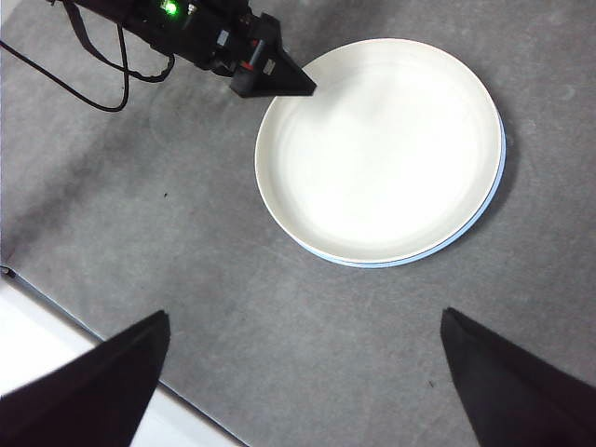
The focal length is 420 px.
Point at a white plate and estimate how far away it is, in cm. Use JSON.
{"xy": [381, 149], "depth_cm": 37.7}
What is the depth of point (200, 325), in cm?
38.1
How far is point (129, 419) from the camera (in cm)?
10.1
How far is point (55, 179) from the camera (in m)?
0.51
